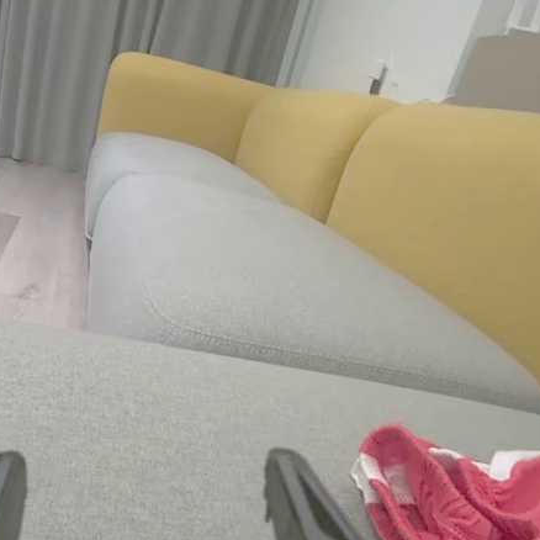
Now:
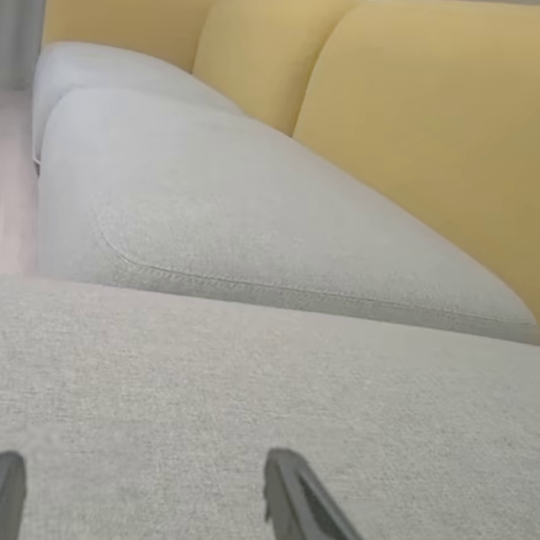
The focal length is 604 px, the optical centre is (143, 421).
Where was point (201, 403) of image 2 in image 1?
[235, 434]
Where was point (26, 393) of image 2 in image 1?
[98, 417]
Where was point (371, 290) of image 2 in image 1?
[390, 361]
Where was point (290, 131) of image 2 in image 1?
[323, 218]
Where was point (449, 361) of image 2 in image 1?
[450, 419]
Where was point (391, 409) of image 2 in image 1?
hidden
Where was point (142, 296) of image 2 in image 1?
[187, 353]
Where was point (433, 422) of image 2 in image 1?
hidden
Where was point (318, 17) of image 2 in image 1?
[352, 118]
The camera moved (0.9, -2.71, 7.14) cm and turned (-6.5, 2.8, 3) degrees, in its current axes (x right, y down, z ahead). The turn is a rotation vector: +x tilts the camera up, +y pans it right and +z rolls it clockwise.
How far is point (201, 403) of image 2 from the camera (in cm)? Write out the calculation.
Same point in image 1: (235, 434)
Lens distortion: small
Corrected for the turn = (235, 434) rotated by (6.5, -2.8, -3) degrees = (204, 361)
Disparity in y = 361 - 403 = -42 px
Pixels from centre = 361 - 421 = -60 px
Depth = (focal length * move down - pixels from centre * move ahead) / disparity = (604 * (-2.71) - (-60) * 7.14) / (-42) = (-1636.84 - (-428.4)) / (-42) = -1208.44 / (-42) = 28.8 cm
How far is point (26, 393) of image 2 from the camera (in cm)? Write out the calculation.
Same point in image 1: (98, 417)
Lens distortion: small
Corrected for the turn = (98, 417) rotated by (6.5, -2.8, -3) degrees = (66, 351)
Disparity in y = 351 - 393 = -42 px
Pixels from centre = 351 - 421 = -70 px
Depth = (focal length * move down - pixels from centre * move ahead) / disparity = (604 * (-2.71) - (-70) * 7.14) / (-42) = (-1636.84 - (-499.8)) / (-42) = -1137.04 / (-42) = 27.1 cm
